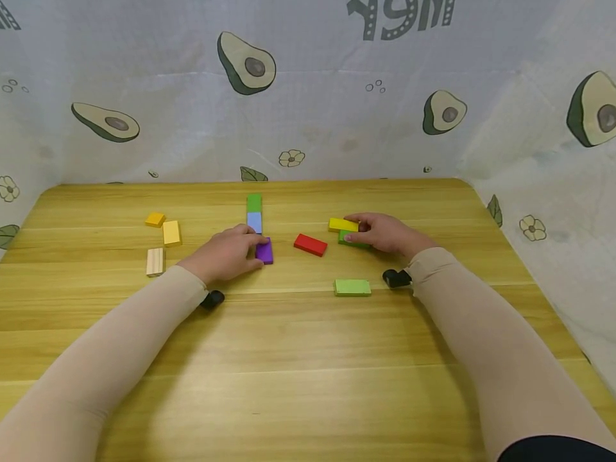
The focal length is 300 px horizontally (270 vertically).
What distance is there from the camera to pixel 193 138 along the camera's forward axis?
566mm

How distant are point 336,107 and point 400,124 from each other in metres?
0.136

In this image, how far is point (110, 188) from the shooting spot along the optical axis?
635 mm

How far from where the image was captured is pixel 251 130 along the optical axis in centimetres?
57.5

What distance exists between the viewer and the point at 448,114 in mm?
600

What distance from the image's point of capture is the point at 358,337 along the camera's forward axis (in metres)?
0.496

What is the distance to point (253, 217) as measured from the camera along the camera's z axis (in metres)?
0.610

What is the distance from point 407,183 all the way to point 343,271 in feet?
1.024

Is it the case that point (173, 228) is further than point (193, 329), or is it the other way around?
point (173, 228)

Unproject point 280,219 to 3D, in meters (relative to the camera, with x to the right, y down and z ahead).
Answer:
(-0.059, -0.026, 0.632)

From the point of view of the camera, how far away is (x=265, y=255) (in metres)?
0.561

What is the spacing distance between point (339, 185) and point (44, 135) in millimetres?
598

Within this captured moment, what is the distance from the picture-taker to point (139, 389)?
415 mm

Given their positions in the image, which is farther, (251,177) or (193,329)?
(251,177)

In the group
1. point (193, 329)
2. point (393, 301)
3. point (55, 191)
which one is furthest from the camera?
point (55, 191)

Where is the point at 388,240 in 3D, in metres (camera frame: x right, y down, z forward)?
(0.136, 0.019, 0.530)

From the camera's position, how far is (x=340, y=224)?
2.052 feet

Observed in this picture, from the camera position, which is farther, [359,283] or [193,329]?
[359,283]

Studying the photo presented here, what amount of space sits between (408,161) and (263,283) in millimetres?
444

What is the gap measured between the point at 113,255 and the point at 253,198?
0.993 feet

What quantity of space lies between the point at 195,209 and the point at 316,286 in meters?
0.314

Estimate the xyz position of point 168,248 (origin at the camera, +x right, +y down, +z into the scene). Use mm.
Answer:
(-273, 38, 562)

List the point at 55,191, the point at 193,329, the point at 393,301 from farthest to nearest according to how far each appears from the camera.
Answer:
1. the point at 55,191
2. the point at 393,301
3. the point at 193,329
